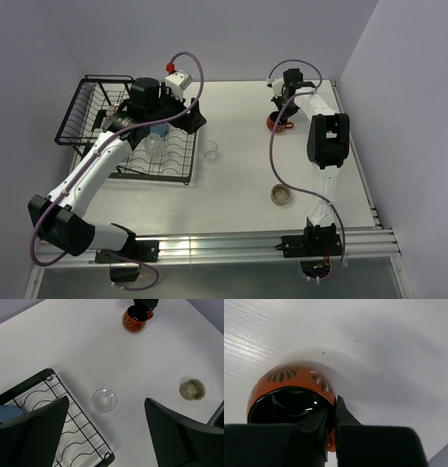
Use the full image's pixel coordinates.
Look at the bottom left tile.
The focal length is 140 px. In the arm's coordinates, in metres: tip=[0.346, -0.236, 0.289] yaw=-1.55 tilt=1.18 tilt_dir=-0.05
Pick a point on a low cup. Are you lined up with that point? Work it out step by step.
Low cup: pixel (191, 389)
Going straight down, the gripper lands at: (94, 415)
Error right in the image ≈ 0.336 m
Error up in the image ≈ 0.097 m
Image right, in the arm's axes = (cos(yaw), sin(yaw)) = (cos(-1.55), sin(-1.55)) = (0.021, -1.000)
Image up, in the arm's axes = (-sin(yaw), cos(yaw)) = (1.000, 0.021)
Move = error right × image right + error up × image up = 0.336 × (0.021, -1.000) + 0.097 × (1.000, 0.021) = (0.104, -0.334) m
Target = tip + move = (0.346, -0.236) + (0.104, -0.334) = (0.450, -0.570) m
Length of the move = √(0.104² + (-0.334)²) = 0.350 m
Lined up (within 0.02 m)? 0.350 ≥ 0.02, so no
